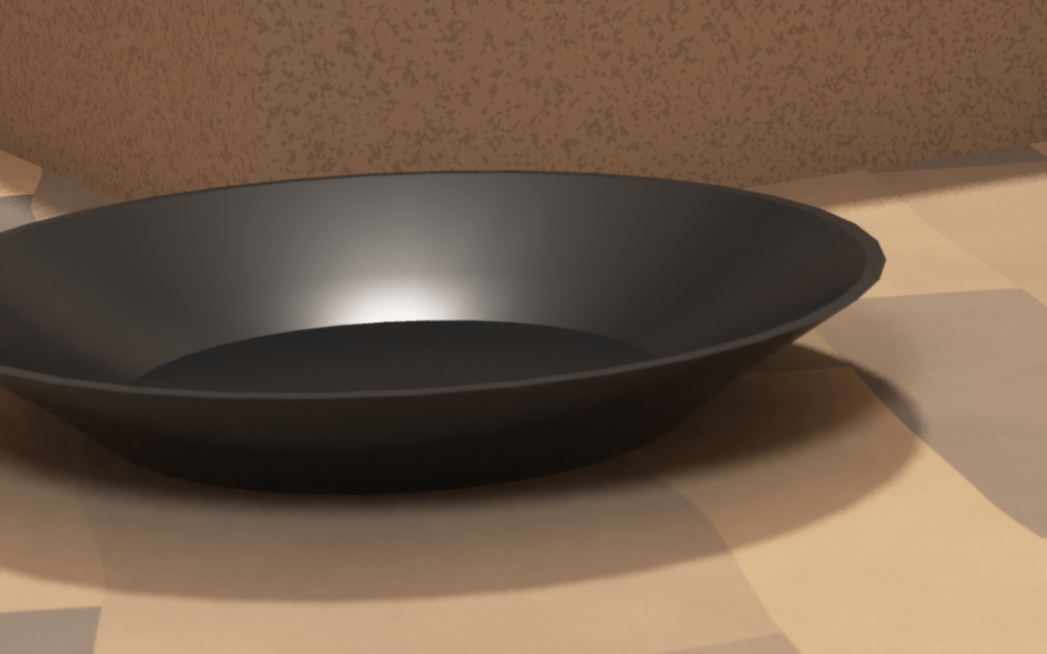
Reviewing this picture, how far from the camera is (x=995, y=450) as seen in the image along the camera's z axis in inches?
20.44

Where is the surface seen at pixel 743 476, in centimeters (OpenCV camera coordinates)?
(3.3, 2.3, 51.1)

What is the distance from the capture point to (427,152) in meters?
0.681

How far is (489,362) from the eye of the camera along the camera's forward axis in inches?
22.35

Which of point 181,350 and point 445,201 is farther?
point 445,201

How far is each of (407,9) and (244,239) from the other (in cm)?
8.3

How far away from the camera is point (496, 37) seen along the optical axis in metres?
0.684

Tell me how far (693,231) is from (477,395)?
0.422 feet

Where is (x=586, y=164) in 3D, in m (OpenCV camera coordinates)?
(0.013, -0.034, 0.700)

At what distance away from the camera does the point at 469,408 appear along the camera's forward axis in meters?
0.480

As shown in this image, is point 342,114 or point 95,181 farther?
point 95,181

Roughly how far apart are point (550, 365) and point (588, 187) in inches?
2.41

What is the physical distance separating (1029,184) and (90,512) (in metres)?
0.276

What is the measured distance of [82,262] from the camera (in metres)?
0.591

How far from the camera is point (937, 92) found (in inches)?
29.13

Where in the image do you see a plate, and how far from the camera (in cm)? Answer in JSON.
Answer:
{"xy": [411, 321], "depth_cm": 59.8}

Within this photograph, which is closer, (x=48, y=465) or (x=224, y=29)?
(x=48, y=465)

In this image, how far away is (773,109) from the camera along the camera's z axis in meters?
0.720
